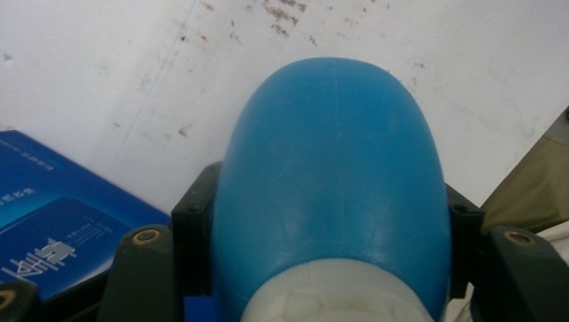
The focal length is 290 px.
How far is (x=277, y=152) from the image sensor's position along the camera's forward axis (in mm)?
73

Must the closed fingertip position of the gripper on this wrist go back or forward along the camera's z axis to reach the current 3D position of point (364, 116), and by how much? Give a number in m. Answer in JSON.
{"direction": "back", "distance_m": 0.037}

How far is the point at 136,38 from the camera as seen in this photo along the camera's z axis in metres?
0.236

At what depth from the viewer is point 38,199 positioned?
0.653 feet

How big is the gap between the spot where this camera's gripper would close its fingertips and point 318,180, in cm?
4.5

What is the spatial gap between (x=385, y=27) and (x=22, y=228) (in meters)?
0.287

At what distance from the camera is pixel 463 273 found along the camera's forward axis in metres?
0.079

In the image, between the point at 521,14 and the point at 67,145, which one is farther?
the point at 67,145

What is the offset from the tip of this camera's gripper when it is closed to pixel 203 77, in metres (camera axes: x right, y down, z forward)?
(-0.077, -0.078, 0.128)

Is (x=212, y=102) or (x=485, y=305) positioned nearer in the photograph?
(x=485, y=305)

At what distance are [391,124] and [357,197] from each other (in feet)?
0.078

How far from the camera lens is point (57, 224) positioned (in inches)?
7.44

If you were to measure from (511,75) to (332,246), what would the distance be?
10.58 inches

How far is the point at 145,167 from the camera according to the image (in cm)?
26.0

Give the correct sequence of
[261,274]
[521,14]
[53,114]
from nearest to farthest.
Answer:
[261,274], [521,14], [53,114]

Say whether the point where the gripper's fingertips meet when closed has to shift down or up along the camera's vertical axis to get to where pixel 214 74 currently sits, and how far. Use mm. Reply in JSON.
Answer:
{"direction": "up", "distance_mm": 80}

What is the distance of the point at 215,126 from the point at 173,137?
0.038 metres

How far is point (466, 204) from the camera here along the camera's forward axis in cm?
8.0

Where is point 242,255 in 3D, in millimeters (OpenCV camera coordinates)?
(-10, 21, 66)

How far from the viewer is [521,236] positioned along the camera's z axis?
0.228 ft

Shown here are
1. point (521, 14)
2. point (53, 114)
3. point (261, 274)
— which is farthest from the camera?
point (53, 114)

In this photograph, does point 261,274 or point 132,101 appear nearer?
point 261,274

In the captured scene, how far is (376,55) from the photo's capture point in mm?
237

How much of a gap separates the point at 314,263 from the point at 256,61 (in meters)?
0.209

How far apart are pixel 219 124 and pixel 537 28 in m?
0.269

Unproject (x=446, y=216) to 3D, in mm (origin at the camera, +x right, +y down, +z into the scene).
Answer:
(42, 14, 75)

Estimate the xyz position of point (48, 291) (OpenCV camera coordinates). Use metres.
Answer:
(-0.121, 0.067, 0.149)
